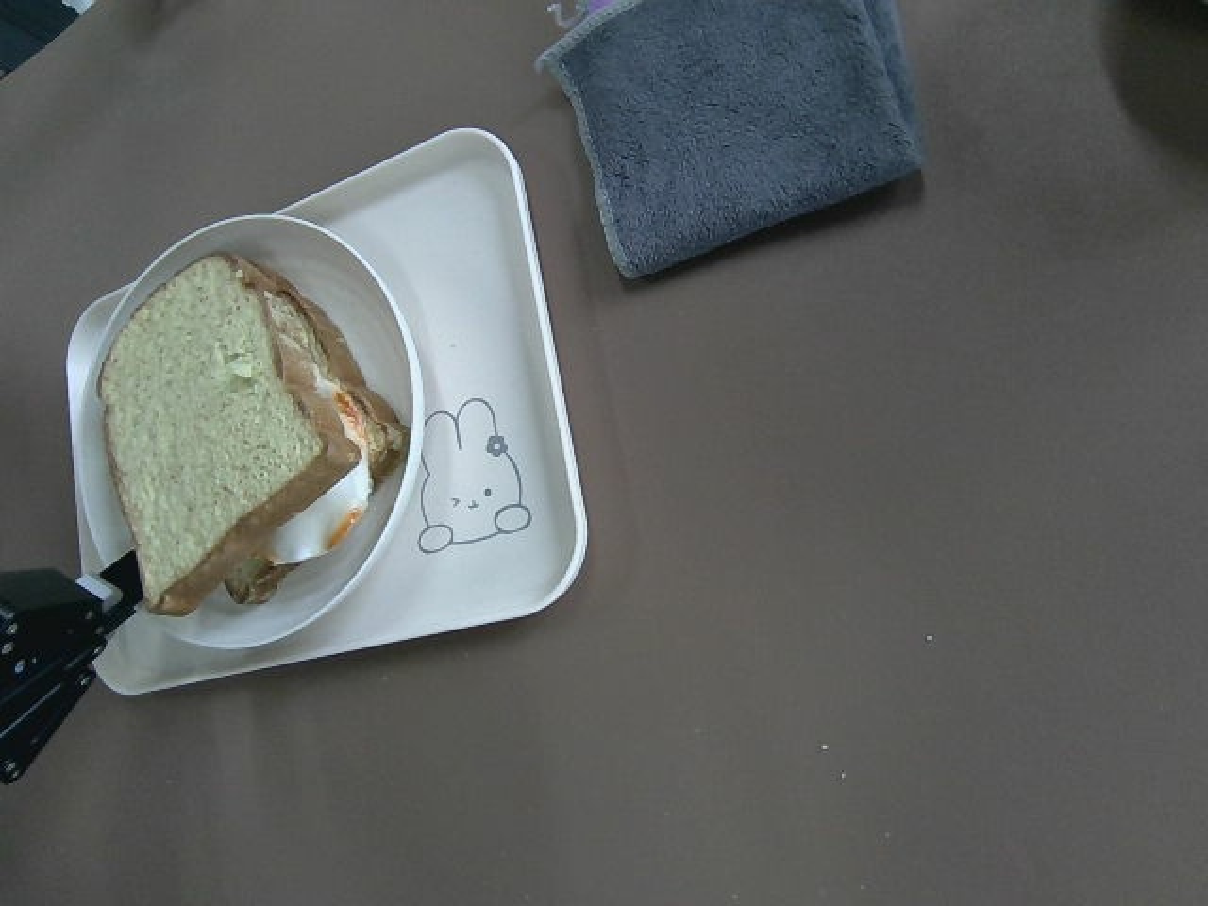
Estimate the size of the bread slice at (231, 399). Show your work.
Physical size ≈ 12.6 cm
Endpoints: (120, 500), (323, 316)
Size in pixels = √((323 - 120)² + (500 - 316)²) = 274 px
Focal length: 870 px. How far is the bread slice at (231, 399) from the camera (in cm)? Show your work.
Distance from the camera = focal length · physical size / size in pixels = 870 · 12.6 / 274 = 40.0 cm
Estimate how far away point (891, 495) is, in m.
0.313
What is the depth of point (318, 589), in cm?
41.9
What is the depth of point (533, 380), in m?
0.379
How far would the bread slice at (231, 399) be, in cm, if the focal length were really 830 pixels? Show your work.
Distance from the camera = focal length · physical size / size in pixels = 830 · 12.6 / 274 = 38.2 cm
